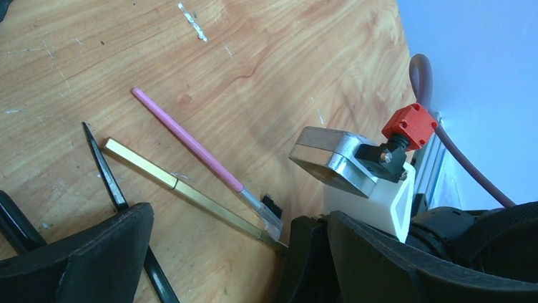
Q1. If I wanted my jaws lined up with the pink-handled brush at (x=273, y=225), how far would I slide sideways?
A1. 2.4 centimeters to the right

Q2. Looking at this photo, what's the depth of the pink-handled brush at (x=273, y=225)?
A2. 22.2 centimeters

